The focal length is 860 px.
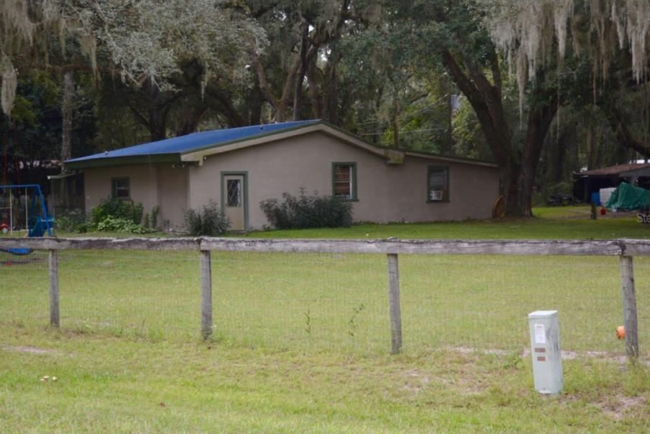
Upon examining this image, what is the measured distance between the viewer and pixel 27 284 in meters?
13.7

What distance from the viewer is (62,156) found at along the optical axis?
37276 millimetres

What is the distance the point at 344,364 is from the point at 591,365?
210 cm

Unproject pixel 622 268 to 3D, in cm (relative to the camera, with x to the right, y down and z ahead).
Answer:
(248, 43, 716)

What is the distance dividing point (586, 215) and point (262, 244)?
31642 millimetres

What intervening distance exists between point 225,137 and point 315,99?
984 centimetres

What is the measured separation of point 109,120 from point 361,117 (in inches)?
559

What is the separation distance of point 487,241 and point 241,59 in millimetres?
21697

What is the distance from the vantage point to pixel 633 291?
7.13m

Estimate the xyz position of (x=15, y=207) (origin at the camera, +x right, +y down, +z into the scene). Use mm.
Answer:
(-10824, -340, 30058)

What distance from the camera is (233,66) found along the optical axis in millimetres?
28929

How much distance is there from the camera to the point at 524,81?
23.1 m

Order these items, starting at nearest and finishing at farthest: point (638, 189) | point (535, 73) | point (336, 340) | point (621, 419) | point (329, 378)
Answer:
point (621, 419) < point (329, 378) < point (336, 340) < point (535, 73) < point (638, 189)

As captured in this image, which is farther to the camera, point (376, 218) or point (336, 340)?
point (376, 218)

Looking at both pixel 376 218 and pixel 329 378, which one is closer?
pixel 329 378

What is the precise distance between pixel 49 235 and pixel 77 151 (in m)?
19.7

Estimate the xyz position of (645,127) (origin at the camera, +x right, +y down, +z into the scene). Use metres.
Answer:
(11.69, -3.25, 31.45)

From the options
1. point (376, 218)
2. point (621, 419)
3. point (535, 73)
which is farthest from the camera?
point (376, 218)

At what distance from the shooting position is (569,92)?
23962 millimetres

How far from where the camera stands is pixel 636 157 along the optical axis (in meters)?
52.5

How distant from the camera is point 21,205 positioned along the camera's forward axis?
111 ft

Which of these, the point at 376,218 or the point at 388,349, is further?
the point at 376,218

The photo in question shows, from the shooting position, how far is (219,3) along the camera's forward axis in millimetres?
24196
